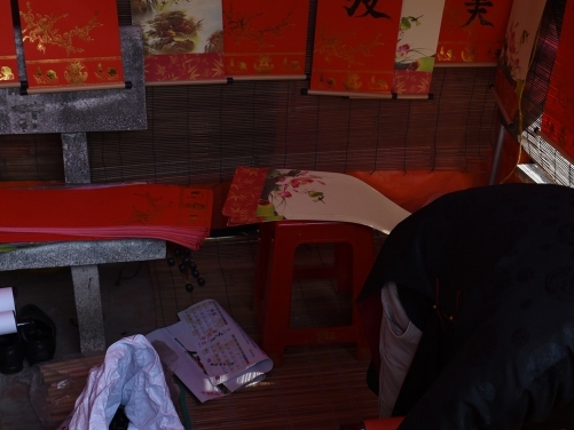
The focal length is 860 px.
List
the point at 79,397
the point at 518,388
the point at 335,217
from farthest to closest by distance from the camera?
the point at 335,217 → the point at 79,397 → the point at 518,388

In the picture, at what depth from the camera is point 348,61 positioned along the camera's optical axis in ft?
14.5

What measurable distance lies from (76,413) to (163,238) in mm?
1037

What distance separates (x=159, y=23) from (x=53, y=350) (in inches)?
64.0

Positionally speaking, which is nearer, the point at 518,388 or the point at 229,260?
the point at 518,388

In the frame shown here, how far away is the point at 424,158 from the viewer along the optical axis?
487cm

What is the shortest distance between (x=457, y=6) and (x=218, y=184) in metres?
1.55

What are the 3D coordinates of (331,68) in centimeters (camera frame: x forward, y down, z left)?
(442, -73, -23)

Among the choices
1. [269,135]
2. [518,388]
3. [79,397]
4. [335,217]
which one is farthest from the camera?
[269,135]

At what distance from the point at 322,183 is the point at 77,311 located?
1.34 metres

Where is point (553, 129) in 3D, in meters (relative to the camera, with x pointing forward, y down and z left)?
(3.78, -0.38, -1.19)

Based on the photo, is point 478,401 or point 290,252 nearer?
point 478,401

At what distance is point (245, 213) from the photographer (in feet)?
13.2

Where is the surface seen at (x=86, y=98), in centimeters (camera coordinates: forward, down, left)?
(417, -53, 92)

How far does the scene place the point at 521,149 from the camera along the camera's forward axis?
442 cm

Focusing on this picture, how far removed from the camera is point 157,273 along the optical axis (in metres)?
4.84

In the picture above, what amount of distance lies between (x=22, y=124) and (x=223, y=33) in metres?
1.03

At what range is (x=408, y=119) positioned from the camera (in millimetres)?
4747

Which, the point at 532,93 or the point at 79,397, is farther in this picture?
the point at 532,93

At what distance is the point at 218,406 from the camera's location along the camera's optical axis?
3.90 metres

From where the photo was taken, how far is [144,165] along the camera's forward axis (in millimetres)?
4618

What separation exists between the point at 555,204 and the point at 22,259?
260cm

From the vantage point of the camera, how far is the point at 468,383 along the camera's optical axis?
5.42ft
